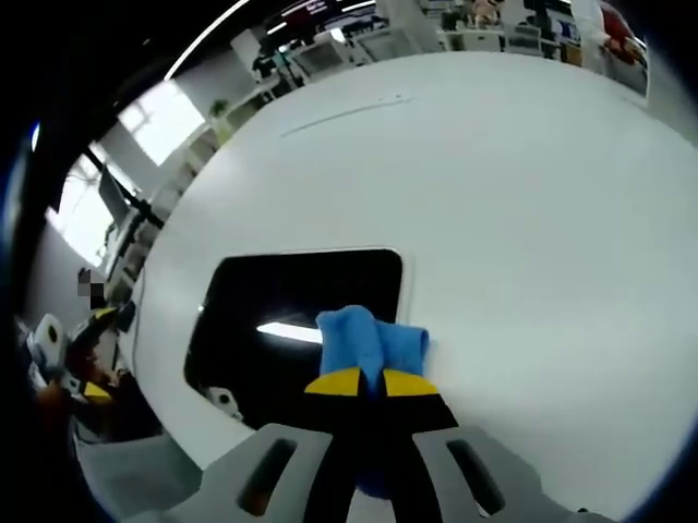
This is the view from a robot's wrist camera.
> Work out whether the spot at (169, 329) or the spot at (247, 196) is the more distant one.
the spot at (247, 196)
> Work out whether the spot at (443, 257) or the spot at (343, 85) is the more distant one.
the spot at (343, 85)
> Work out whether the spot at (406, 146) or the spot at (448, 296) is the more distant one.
the spot at (406, 146)
